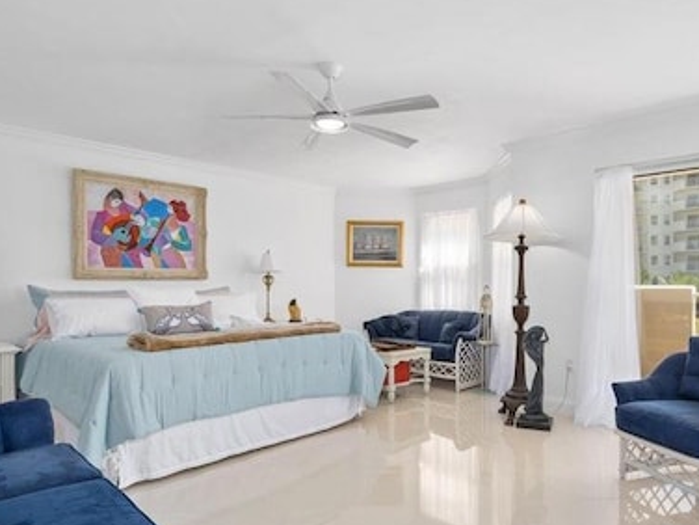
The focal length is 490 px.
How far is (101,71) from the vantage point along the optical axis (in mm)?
3207

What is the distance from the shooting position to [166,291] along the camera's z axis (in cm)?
482

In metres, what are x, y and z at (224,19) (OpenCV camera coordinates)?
(-0.60, -1.18, 2.50)

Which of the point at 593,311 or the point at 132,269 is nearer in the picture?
the point at 593,311

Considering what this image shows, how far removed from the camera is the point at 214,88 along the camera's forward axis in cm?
338

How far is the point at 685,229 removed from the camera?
3.73 m

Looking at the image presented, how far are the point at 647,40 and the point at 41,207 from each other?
15.6ft

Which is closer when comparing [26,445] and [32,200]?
[26,445]

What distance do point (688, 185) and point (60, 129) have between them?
5222 millimetres

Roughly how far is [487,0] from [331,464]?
285cm

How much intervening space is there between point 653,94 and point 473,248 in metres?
2.95

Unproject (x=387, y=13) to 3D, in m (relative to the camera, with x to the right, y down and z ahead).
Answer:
(0.20, -1.19, 2.38)

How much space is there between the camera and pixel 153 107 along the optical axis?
3.79m

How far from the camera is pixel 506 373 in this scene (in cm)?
499

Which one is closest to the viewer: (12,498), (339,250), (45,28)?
(12,498)

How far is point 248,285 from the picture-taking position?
5.82 m

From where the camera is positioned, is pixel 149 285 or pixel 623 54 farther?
pixel 149 285

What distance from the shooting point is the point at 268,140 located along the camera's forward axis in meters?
4.50

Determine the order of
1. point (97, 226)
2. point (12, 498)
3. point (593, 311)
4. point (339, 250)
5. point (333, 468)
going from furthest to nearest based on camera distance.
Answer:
point (339, 250), point (97, 226), point (593, 311), point (333, 468), point (12, 498)

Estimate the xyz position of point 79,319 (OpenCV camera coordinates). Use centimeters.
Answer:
(-213, 46, 410)

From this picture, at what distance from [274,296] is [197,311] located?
166 centimetres

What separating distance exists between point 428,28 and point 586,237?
101 inches

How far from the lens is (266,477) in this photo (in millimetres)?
3071
